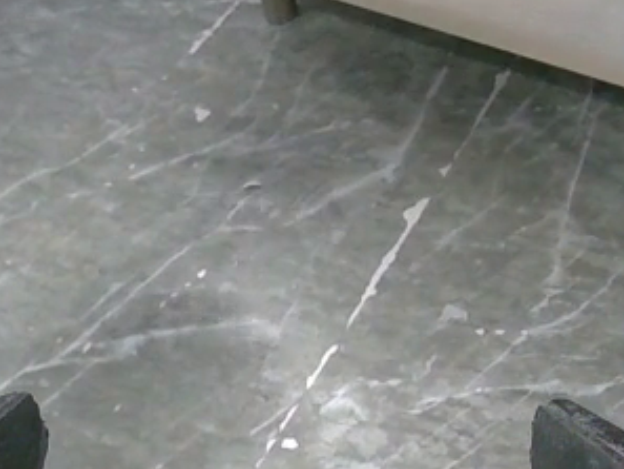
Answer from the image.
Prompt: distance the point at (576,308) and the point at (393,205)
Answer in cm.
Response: It comes to 12.9 centimetres.

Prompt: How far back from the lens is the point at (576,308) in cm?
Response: I'd estimate 45.3 centimetres.

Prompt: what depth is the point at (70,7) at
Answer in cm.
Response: Looks like 69.3 centimetres.

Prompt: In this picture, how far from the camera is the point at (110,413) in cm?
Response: Somewhere near 46.8 centimetres.

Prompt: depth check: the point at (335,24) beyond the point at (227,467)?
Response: yes

